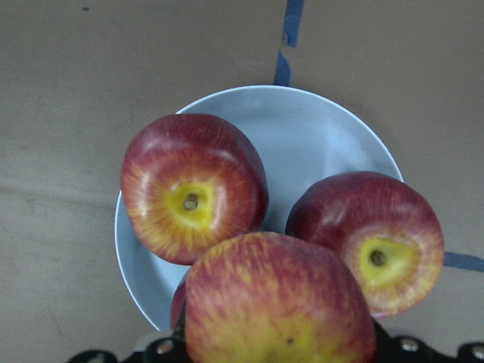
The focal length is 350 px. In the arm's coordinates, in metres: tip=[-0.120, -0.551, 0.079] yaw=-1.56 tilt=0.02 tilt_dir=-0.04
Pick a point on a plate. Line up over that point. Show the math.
Plate: at (308, 139)
Going straight down, the gripper lands at: (262, 256)
Gap right in the picture ≈ 0.031 m
Gap up in the picture ≈ 0.079 m
Picture right, in the arm's axes = (cos(yaw), sin(yaw)) = (cos(-1.56), sin(-1.56)) = (0.011, -1.000)
Picture up, in the arm's axes = (-sin(yaw), cos(yaw)) = (1.000, 0.011)
Move = gap right × picture right + gap up × picture up = 0.031 × (0.011, -1.000) + 0.079 × (1.000, 0.011) = (0.079, -0.030) m
Goal = tip + move = (-0.120, -0.551) + (0.079, -0.030) = (-0.041, -0.581) m
Distance to move = √(0.079² + (-0.030)²) = 0.085 m
Already lined up (within 0.02 m)? 0.085 ≥ 0.02, so no
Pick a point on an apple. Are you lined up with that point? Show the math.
Apple: at (193, 183)
Going straight down, the gripper lands at: (262, 256)
Gap right in the picture ≈ -0.033 m
Gap up in the picture ≈ 0.058 m
Picture right, in the arm's axes = (cos(yaw), sin(yaw)) = (cos(-1.56), sin(-1.56)) = (0.011, -1.000)
Picture up, in the arm's axes = (-sin(yaw), cos(yaw)) = (1.000, 0.011)
Move = gap right × picture right + gap up × picture up = -0.033 × (0.011, -1.000) + 0.058 × (1.000, 0.011) = (0.058, 0.034) m
Goal = tip + move = (-0.120, -0.551) + (0.058, 0.034) = (-0.062, -0.517) m
Distance to move = √(0.058² + 0.034²) = 0.067 m
Lined up (within 0.02 m)? 0.067 ≥ 0.02, so no
